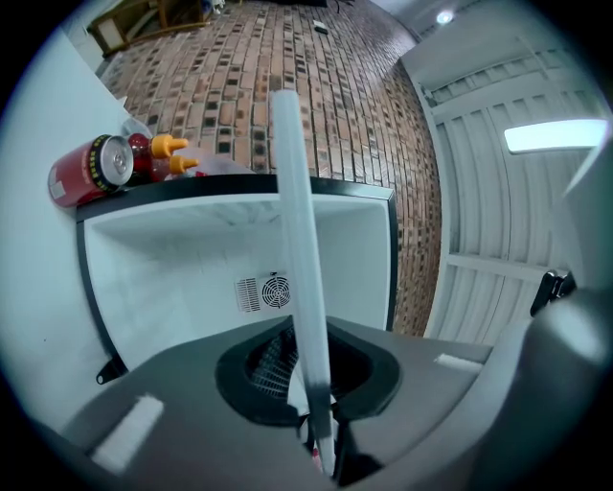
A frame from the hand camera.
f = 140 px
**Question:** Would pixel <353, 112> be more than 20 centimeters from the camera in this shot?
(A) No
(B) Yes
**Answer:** B

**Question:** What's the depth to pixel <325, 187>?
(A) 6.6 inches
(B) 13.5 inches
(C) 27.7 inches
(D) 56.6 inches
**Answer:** A

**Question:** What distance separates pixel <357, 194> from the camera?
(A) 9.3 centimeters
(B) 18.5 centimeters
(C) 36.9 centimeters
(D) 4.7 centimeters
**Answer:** B

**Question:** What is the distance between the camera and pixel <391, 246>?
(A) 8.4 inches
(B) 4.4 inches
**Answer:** A

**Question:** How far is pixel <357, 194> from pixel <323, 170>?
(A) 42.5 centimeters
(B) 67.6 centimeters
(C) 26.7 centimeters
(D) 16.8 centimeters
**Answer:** A

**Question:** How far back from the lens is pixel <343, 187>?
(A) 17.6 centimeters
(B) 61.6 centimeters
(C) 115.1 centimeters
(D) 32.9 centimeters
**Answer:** A

